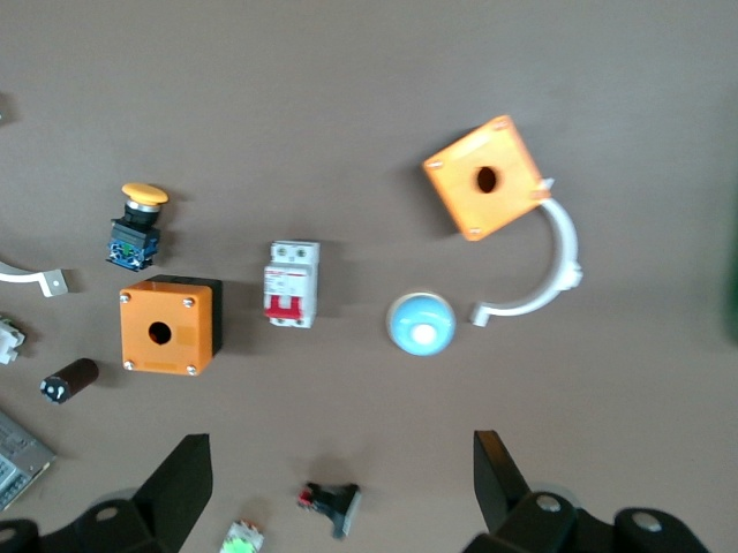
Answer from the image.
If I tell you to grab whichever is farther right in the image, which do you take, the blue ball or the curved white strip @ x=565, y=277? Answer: the curved white strip
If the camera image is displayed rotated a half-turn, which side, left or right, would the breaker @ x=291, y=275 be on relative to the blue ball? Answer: right
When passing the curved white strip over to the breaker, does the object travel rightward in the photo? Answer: no
